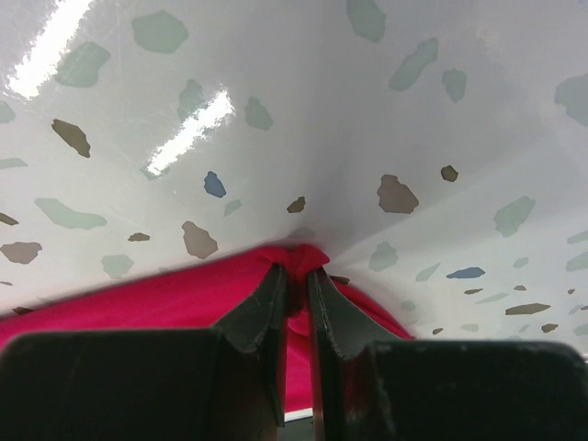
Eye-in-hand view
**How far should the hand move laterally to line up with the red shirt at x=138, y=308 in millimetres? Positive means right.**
-72

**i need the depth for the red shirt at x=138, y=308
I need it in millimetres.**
161

